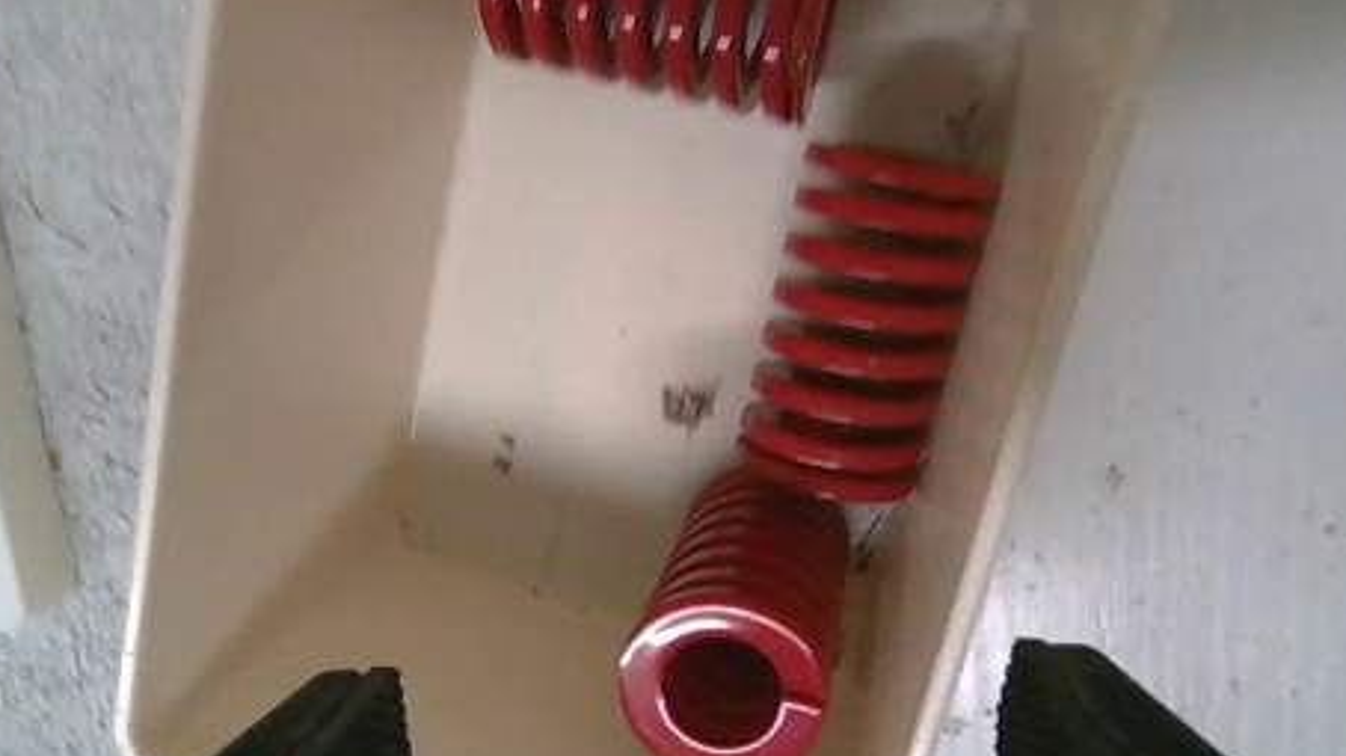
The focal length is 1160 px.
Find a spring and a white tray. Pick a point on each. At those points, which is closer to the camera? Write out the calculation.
Spring: pixel (701, 1), depth ≈ 16.8 cm
White tray: pixel (452, 262), depth ≈ 21.3 cm
Depths: 16.8 < 21.3
Answer: spring
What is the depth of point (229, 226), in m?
0.15
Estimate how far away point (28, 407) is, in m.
0.23
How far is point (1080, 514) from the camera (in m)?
0.20
